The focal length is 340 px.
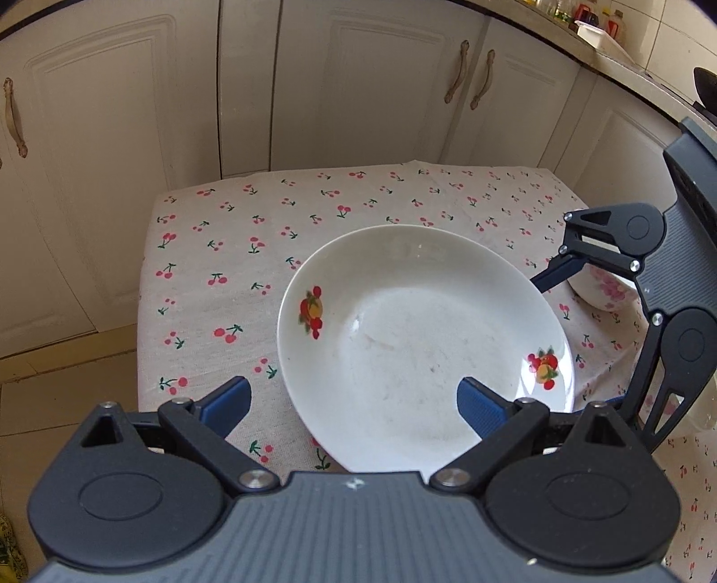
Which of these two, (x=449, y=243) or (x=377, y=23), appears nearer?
(x=449, y=243)

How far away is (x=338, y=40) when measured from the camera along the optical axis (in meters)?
0.40

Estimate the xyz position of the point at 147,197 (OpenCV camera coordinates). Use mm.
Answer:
(-352, -176, 468)

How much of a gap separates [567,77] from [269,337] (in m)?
0.92

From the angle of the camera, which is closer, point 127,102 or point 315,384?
point 315,384

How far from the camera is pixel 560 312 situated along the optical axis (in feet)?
0.82

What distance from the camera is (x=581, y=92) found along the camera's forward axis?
59.1 centimetres

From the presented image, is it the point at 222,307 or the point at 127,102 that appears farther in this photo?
the point at 127,102

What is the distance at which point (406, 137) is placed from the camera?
0.60m

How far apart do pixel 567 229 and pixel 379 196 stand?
0.567 feet

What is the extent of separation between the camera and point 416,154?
2.113 feet

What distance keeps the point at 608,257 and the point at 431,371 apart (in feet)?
0.46

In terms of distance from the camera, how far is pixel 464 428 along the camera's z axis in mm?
172

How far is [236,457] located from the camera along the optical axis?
67 millimetres

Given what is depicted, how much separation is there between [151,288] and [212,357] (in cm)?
7.6

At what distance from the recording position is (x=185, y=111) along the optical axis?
0.39m

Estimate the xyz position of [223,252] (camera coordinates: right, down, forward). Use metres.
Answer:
(-0.097, -0.036, 0.231)

